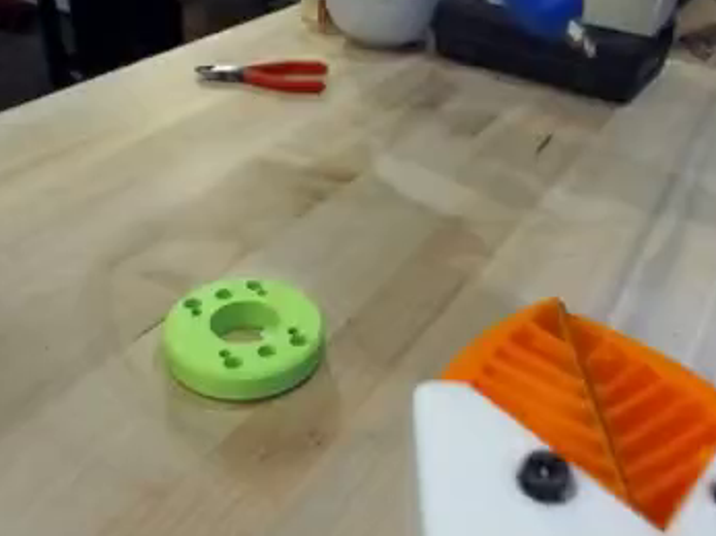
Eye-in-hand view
Which is the more faraway one, the point at (291, 233) or the white bowl at pixel (384, 3)? -> The white bowl at pixel (384, 3) lies farther out.
camera to the point at (7, 491) distance pls -> Looks like 34.3 cm.
Say how far the white bowl at pixel (384, 3) is from the point at (316, 534). -> Looks like 64.1 cm.
